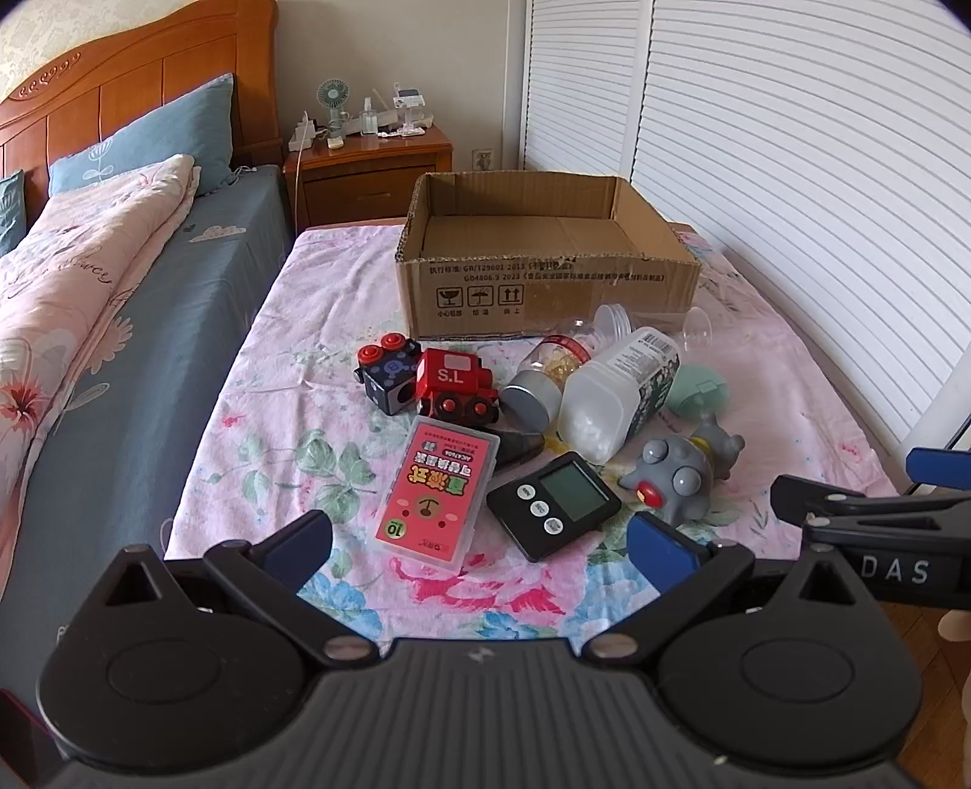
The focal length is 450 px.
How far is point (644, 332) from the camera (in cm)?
28.8
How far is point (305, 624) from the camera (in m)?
0.064
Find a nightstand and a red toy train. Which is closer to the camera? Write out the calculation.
Nightstand: pixel (365, 179), depth ≈ 110.4 cm
Red toy train: pixel (456, 392), depth ≈ 28.7 cm
Compare the depths: 28.7 < 110.4
Closer to the camera: red toy train
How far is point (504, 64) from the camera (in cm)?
125.5
